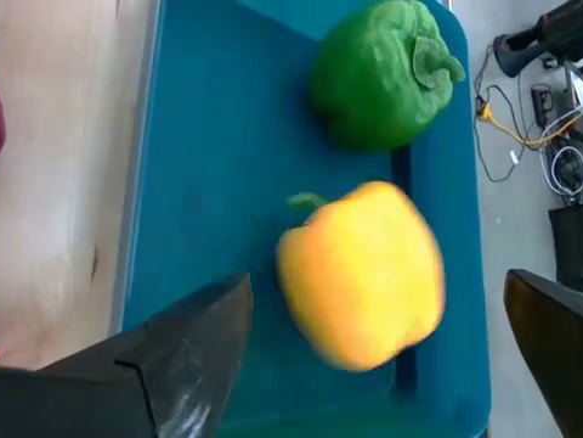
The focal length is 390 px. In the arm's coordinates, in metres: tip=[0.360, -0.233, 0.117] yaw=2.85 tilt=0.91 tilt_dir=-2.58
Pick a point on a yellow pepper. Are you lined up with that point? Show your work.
Yellow pepper: pixel (362, 274)
Going straight down, the gripper lands at: (212, 309)
Error right in the image ≈ 0.039 m
Error up in the image ≈ 0.014 m
Image right, in the arm's axes = (cos(yaw), sin(yaw)) = (cos(2.85), sin(2.85)) = (-0.958, 0.287)
Image up, in the arm's axes = (-sin(yaw), cos(yaw)) = (-0.287, -0.958)
Move = error right · image right + error up · image up = 0.039 · (-0.958, 0.287) + 0.014 · (-0.287, -0.958) = (-0.041, -0.002) m
Goal = tip + move = (0.360, -0.233) + (-0.041, -0.002) = (0.319, -0.235) m
Distance to move = √((-0.041)² + (-0.002)²) = 0.041 m
Lined up (within 0.02 m)? 0.041 ≥ 0.02, so no
